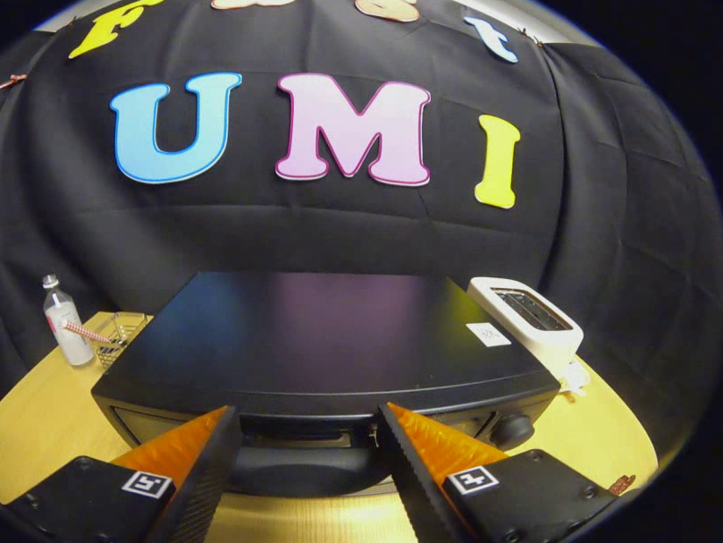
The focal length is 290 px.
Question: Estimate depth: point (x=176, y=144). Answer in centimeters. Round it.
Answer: Around 50 centimeters.

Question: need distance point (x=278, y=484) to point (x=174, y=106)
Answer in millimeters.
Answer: Around 770 millimeters.

